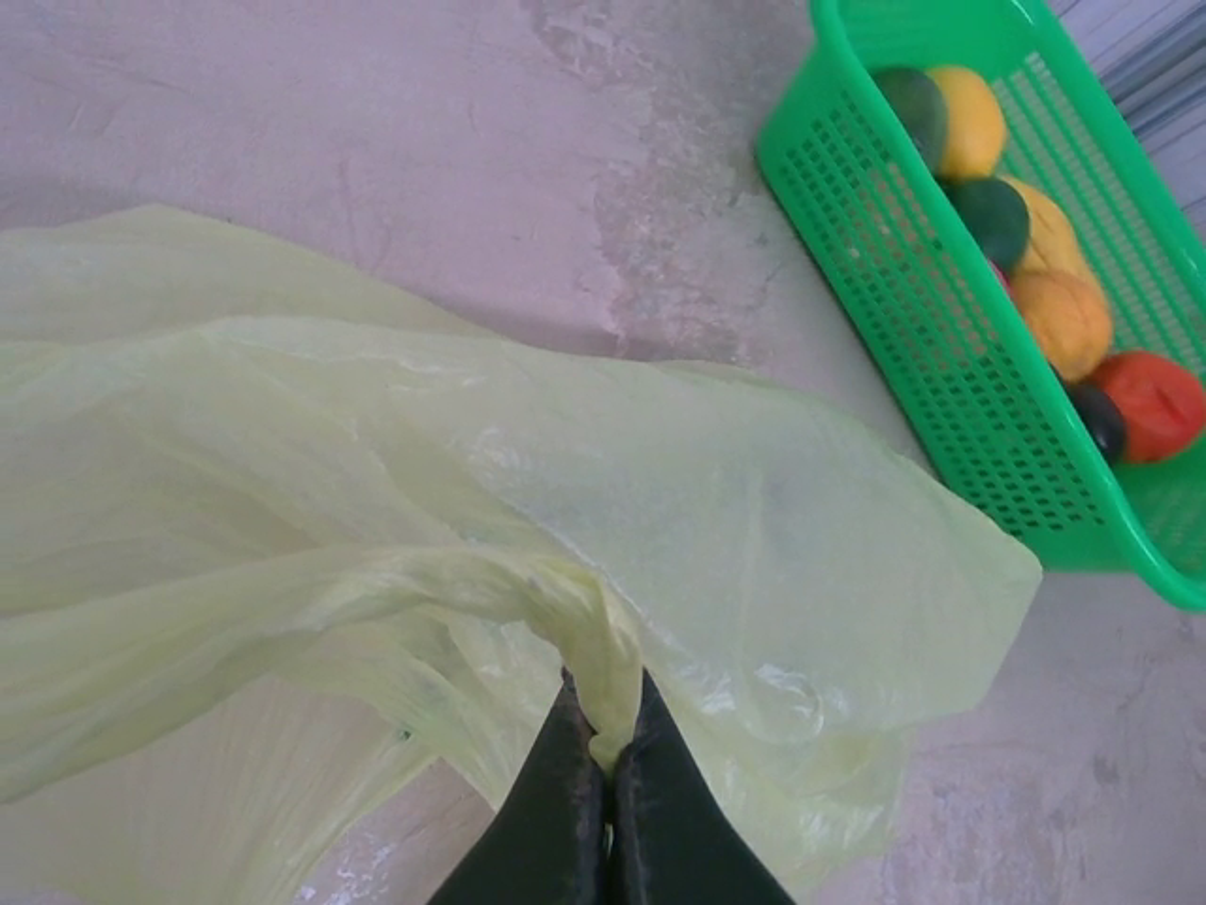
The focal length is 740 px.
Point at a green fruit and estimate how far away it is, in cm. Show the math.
Pixel: (914, 98)
Opposite edges: (896, 68), (943, 145)
Size in the image = sqrt((943 - 896)^2 + (145 - 68)^2) = 90 px
Physical size ≈ 5.5 cm
Depth = focal length * physical size / size in the image = 740 * 5.5 / 90 = 45.2 cm
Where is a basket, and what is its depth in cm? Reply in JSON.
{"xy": [1003, 434], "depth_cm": 37.9}
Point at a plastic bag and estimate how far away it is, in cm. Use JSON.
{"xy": [321, 523], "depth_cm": 23.9}
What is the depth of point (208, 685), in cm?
21.4
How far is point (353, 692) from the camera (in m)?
0.233
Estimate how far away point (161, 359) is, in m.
0.235
